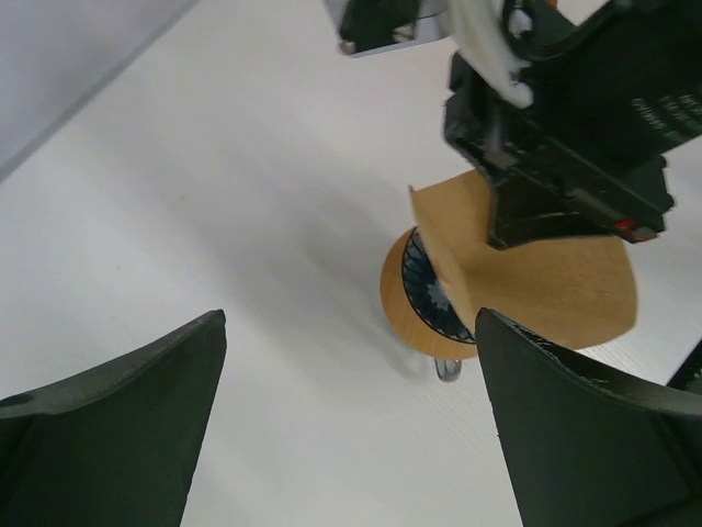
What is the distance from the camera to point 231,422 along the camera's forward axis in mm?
443

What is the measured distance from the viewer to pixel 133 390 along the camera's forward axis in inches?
3.43

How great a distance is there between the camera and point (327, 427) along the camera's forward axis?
440 millimetres

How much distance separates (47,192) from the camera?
0.49m

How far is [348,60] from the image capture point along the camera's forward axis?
0.52 m

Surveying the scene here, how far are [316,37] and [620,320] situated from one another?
1.534ft

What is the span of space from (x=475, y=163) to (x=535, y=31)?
2.02 inches

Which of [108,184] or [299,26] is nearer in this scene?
[108,184]

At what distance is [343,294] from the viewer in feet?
1.52

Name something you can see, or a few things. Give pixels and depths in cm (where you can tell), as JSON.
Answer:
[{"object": "filter", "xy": [559, 286], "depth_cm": 24.4}, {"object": "dripper", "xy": [426, 291]}]

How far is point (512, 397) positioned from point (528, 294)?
5.84 inches

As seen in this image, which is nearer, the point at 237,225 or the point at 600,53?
the point at 600,53

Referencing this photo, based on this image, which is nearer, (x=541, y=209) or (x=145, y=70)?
(x=541, y=209)

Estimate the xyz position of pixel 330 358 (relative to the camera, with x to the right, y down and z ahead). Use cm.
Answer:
(-2.5, 9.6, 45.2)

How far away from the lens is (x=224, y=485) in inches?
17.00

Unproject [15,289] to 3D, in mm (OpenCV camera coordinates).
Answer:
(-378, 25, 474)

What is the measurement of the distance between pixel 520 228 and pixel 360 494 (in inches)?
12.83

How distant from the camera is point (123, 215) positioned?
1.595 feet
